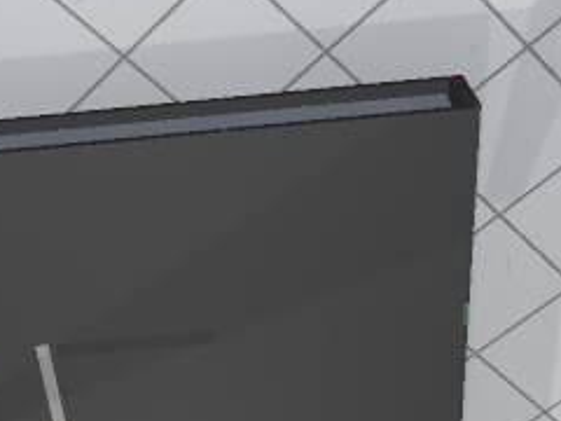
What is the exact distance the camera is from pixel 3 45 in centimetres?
11.3

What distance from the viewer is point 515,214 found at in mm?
136

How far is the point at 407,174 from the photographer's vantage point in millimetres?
119

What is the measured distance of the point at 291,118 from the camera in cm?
11.9
